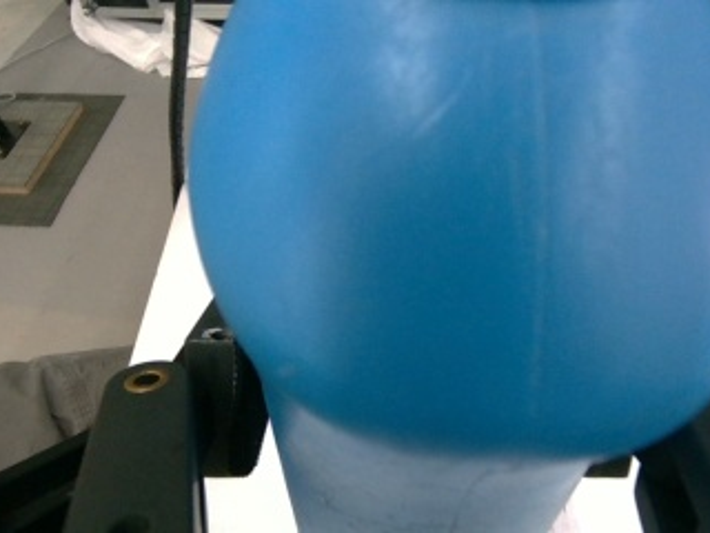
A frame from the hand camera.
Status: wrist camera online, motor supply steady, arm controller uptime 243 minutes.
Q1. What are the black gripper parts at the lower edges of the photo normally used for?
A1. They are used for grasping and holding objects.

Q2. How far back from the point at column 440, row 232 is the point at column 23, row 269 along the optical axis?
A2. 1.13 m

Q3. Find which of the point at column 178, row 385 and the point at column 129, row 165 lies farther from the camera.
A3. The point at column 129, row 165

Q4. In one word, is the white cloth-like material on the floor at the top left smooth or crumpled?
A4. Crumpled

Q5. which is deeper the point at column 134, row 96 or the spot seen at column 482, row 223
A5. The point at column 134, row 96

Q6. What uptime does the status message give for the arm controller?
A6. The arm controller's uptime is 243 minutes.

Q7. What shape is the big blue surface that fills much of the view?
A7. Rounded and bulging

